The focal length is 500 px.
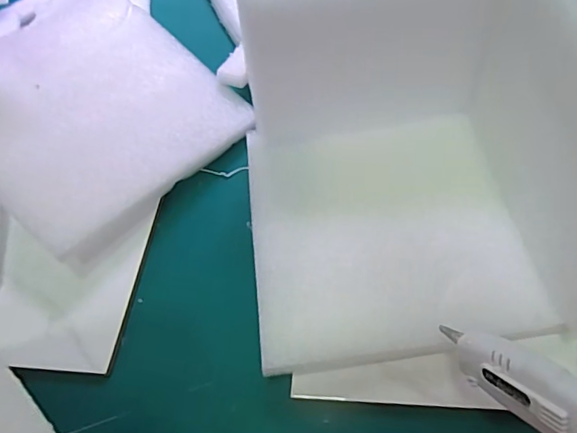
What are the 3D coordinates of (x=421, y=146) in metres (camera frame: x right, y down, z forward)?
(0.107, -0.056, 0.387)

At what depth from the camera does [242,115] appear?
18.13 inches

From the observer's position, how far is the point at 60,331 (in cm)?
38.3

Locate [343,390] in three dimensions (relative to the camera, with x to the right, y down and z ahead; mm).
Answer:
(38, 119, 350)

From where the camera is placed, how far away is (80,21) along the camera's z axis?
471mm

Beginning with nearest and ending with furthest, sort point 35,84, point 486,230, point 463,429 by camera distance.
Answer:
point 463,429, point 486,230, point 35,84

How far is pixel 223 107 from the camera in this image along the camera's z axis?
18.22 inches

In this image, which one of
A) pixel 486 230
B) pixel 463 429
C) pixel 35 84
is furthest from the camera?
pixel 35 84

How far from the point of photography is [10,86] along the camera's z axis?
41.3 centimetres

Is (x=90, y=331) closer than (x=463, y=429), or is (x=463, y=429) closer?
(x=463, y=429)

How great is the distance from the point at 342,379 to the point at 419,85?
223 millimetres

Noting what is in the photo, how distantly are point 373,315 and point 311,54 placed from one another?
0.193 metres

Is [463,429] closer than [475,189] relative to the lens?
Yes

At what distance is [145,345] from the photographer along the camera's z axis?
0.382m

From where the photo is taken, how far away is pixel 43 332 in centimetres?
38.1

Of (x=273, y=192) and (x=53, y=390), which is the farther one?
(x=273, y=192)

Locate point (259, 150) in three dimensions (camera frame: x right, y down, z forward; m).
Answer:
(-0.024, -0.057, 0.424)

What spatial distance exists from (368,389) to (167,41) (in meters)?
0.363

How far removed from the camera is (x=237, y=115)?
46.0 cm

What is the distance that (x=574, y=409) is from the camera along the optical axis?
23.3 cm

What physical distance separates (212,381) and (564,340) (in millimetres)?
254

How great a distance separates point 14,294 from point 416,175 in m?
0.324

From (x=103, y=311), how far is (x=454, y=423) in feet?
0.859
